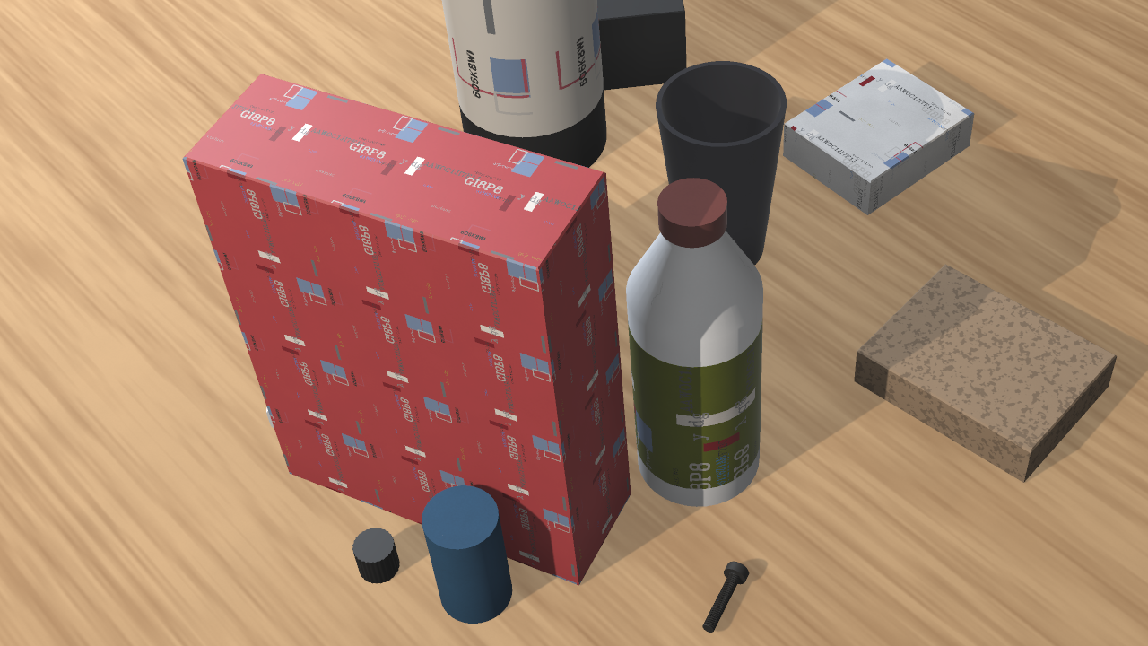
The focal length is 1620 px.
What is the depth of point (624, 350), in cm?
88.2
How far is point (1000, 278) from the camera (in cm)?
89.7
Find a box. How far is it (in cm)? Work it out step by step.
Pixel: (984, 371)
Edges: (894, 314), (1075, 422)
Apparent span = sqrt((1075 - 894)**2 + (422 - 314)**2) = 211 px
Real span ~ 10.6 cm
Depth = focal length * real span / apparent span = 1620 * 10.6 / 211 = 81.4 cm
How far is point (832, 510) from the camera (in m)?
0.802
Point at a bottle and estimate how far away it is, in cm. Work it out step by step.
Pixel: (696, 351)
Edges: (630, 342), (761, 342)
Apparent span = 761 - 630 = 131 px
Real span ~ 6.0 cm
Depth = focal length * real span / apparent span = 1620 * 6.0 / 131 = 74.2 cm
